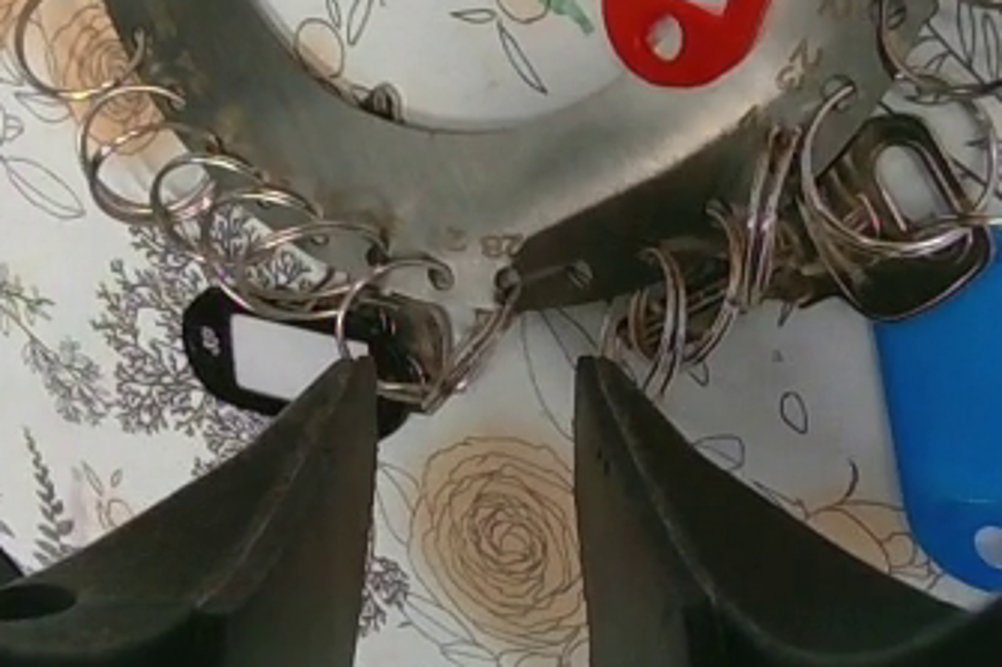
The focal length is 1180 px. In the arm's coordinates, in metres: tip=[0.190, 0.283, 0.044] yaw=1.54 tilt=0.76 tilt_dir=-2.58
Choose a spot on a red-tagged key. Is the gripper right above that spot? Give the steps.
Red-tagged key: at (677, 37)
Spot straight below the gripper: (559, 320)
Error right in the picture ≈ 0.018 m
Error up in the picture ≈ 0.042 m
Picture right, in the arm's axes = (cos(yaw), sin(yaw)) = (cos(1.54), sin(1.54)) = (0.031, 1.000)
Picture up, in the arm's axes = (-sin(yaw), cos(yaw)) = (-1.000, 0.031)
Move = error right · picture right + error up · picture up = 0.018 · (0.031, 1.000) + 0.042 · (-1.000, 0.031) = (-0.041, 0.019) m
New position = tip + move = (0.190, 0.283) + (-0.041, 0.019) = (0.149, 0.302) m
Distance to move = √((-0.041)² + 0.019²) = 0.045 m
Lined up (within 0.02 m)? 0.045 ≥ 0.02, so no
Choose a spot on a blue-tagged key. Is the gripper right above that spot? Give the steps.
Blue-tagged key: at (970, 369)
Spot straight below the gripper: (559, 320)
Error right in the picture ≈ 0.056 m
Error up in the picture ≈ 0.003 m
Picture right, in the arm's axes = (cos(yaw), sin(yaw)) = (cos(1.54), sin(1.54)) = (0.031, 1.000)
Picture up, in the arm's axes = (-sin(yaw), cos(yaw)) = (-1.000, 0.031)
Move = error right · picture right + error up · picture up = 0.056 · (0.031, 1.000) + 0.003 · (-1.000, 0.031) = (-0.001, 0.056) m
New position = tip + move = (0.190, 0.283) + (-0.001, 0.056) = (0.189, 0.339) m
Distance to move = √((-0.001)² + 0.056²) = 0.056 m
Lined up (within 0.02 m)? 0.056 ≥ 0.02, so no
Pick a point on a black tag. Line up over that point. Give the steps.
Black tag: at (285, 354)
Spot straight below the gripper: (559, 320)
Error right in the picture ≈ -0.052 m
Error up in the picture ≈ -0.016 m
Picture right, in the arm's axes = (cos(yaw), sin(yaw)) = (cos(1.54), sin(1.54)) = (0.031, 1.000)
Picture up, in the arm's axes = (-sin(yaw), cos(yaw)) = (-1.000, 0.031)
Move = error right · picture right + error up · picture up = -0.052 · (0.031, 1.000) + (-0.016) · (-1.000, 0.031) = (0.014, -0.052) m
New position = tip + move = (0.190, 0.283) + (0.014, -0.052) = (0.204, 0.231) m
Distance to move = √(0.014² + (-0.052)²) = 0.054 m
Lined up already (within 0.02 m)? 0.054 ≥ 0.02, so no
